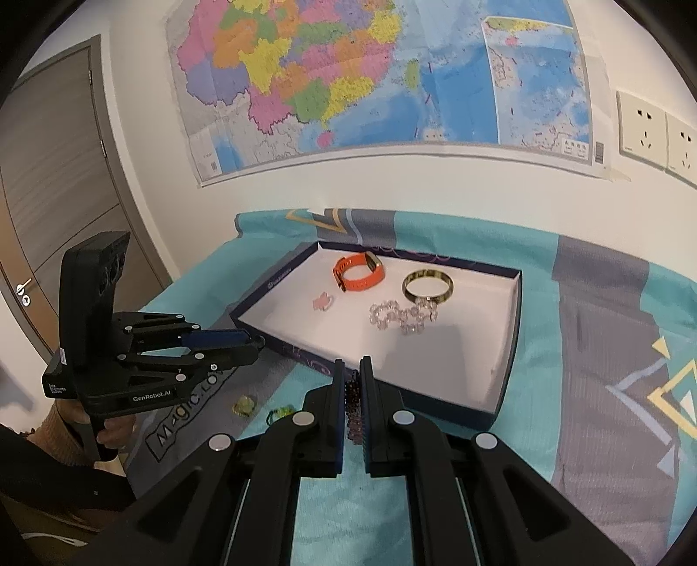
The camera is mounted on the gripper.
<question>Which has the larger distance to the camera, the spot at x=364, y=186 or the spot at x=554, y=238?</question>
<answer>The spot at x=364, y=186.</answer>
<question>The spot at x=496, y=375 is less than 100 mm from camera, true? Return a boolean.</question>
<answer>False</answer>
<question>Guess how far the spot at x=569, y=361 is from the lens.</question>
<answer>About 187 mm.</answer>
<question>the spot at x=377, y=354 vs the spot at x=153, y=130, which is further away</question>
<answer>The spot at x=153, y=130.</answer>
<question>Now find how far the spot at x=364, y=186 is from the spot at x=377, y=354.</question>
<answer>About 296 mm.</answer>
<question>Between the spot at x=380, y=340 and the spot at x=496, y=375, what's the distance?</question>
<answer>About 120 mm.</answer>
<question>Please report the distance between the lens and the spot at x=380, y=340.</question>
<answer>About 268 mm.</answer>
